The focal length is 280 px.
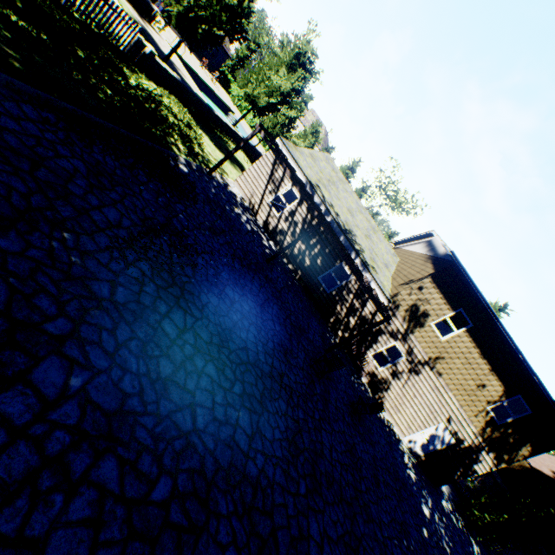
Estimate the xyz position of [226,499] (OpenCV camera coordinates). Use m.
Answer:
(-0.78, 3.41, 4.27)

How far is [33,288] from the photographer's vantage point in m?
3.64

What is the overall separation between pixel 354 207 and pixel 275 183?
822 cm

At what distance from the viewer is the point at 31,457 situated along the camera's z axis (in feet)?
9.00

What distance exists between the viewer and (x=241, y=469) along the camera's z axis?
4824mm

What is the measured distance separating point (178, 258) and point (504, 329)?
14.1 m

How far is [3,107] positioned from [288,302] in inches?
382

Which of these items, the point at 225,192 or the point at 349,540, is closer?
the point at 349,540

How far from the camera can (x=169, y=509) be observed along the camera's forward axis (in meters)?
3.52

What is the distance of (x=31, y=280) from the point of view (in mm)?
3674

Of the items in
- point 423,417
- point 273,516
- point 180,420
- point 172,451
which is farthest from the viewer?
point 423,417

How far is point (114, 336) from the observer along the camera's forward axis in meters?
4.21

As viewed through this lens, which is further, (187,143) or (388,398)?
(388,398)

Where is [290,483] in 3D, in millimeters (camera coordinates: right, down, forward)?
(256, 4198, 5656)

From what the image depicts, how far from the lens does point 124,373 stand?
159 inches

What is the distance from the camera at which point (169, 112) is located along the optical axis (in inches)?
508

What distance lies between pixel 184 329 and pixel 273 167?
1175cm

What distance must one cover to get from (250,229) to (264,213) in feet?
8.40

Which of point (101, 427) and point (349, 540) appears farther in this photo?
point (349, 540)

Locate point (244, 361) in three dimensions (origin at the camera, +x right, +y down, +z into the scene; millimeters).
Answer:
(-808, 2025, 6715)

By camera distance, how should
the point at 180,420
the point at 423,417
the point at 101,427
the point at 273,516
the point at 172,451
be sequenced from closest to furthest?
the point at 101,427
the point at 172,451
the point at 180,420
the point at 273,516
the point at 423,417

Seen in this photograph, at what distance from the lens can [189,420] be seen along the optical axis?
4504 millimetres

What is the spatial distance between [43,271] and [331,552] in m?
7.26
